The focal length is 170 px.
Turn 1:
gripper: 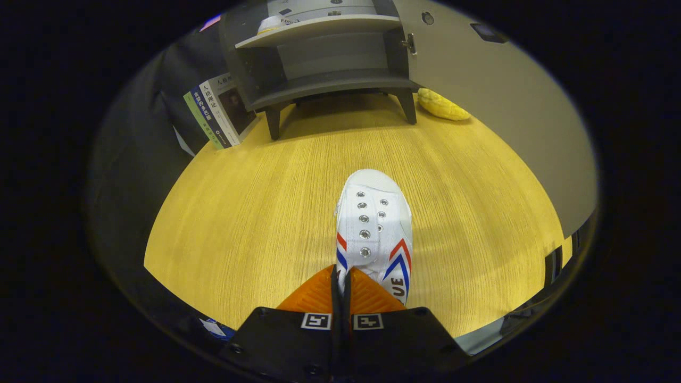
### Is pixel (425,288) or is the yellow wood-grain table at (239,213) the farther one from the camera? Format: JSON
{"value": "yellow wood-grain table at (239,213)"}

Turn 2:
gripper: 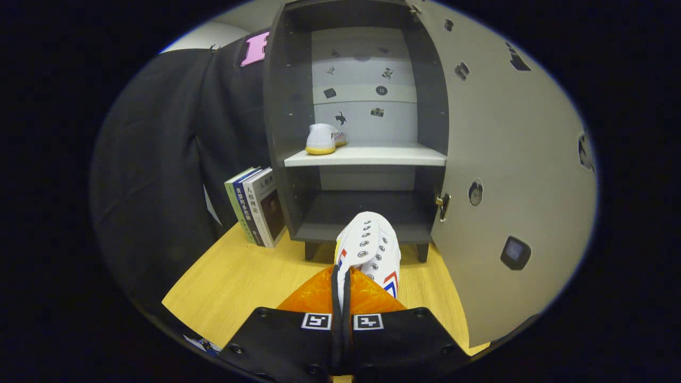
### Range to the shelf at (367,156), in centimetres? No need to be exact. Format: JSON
{"value_cm": 32}

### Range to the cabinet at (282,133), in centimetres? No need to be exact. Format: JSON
{"value_cm": 32}

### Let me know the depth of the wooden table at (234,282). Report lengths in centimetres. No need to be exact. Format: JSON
{"value_cm": 35}

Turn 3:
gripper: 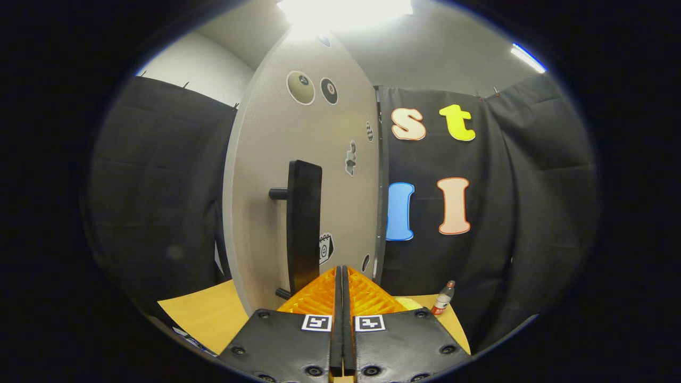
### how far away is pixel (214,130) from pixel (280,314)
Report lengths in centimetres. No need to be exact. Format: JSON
{"value_cm": 135}

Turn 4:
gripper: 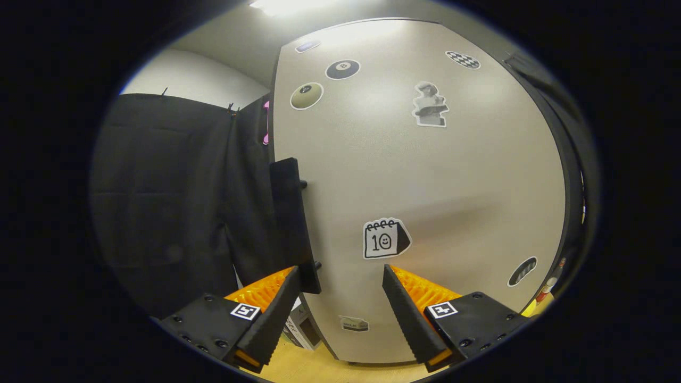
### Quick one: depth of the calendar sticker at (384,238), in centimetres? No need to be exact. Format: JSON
{"value_cm": 14}

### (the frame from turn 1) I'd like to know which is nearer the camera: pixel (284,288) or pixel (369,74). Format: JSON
{"value": "pixel (284,288)"}

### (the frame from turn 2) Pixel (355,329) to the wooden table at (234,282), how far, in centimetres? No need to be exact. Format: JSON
{"value_cm": 46}

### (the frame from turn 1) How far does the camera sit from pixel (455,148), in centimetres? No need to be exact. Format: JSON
{"value_cm": 26}

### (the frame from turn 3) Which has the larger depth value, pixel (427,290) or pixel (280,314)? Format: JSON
{"value": "pixel (427,290)"}

